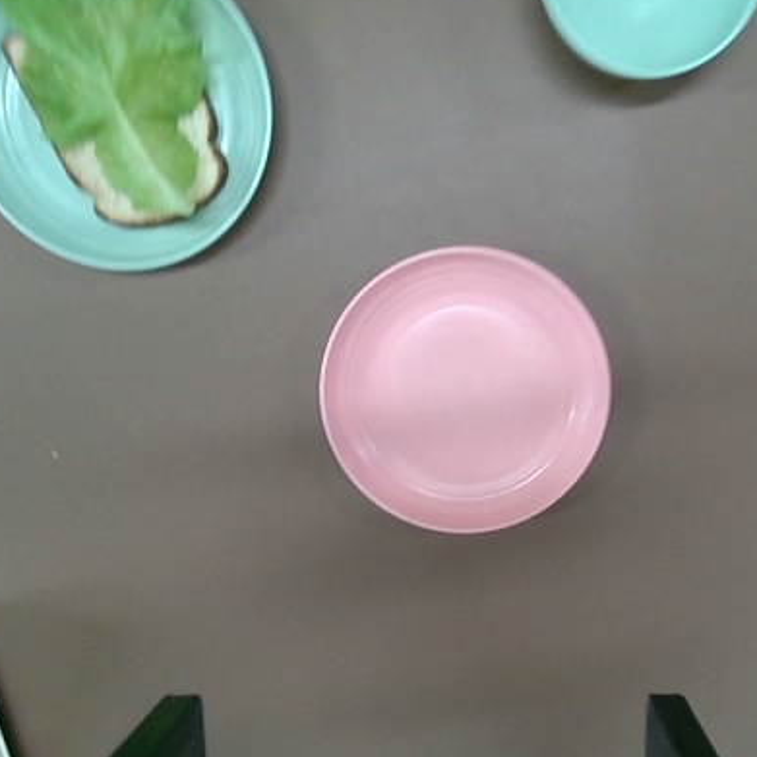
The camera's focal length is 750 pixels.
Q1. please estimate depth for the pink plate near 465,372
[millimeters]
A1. It's roughly 530 millimeters from the lens.

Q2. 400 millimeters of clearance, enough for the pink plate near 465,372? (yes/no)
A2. yes

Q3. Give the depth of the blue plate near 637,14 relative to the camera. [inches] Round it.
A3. Roughly 19 inches.

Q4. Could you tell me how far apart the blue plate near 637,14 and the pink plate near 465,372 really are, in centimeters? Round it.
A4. Just about 26 centimeters.

